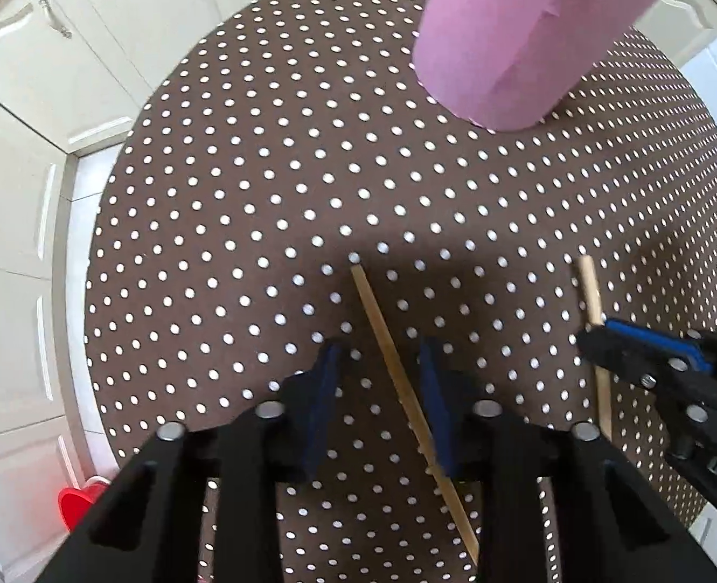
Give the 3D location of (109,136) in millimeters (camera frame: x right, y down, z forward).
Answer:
(-780, -450, 726)

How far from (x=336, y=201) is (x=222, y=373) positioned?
0.082 m

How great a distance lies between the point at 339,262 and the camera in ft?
0.413

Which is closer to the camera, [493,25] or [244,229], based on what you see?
[493,25]

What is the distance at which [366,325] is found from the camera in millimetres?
125

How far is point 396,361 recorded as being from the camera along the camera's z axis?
12.4cm

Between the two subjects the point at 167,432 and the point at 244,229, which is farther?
the point at 244,229

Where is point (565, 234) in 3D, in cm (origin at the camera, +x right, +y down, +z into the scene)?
(9.5, -2.5, 13.0)

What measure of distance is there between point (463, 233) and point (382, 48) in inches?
4.04

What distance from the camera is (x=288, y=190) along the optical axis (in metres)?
0.127

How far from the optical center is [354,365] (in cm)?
12.3

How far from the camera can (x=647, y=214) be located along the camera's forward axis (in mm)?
134

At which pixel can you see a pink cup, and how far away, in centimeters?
[527, 33], 6.8 centimeters

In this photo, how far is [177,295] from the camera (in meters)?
0.122

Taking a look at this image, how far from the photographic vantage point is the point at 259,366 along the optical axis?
122mm

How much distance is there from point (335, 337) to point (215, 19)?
685 millimetres

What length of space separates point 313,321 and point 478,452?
3.02 inches

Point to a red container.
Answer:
(80, 502)

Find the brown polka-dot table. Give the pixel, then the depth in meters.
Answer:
[269, 189], 0.126 meters
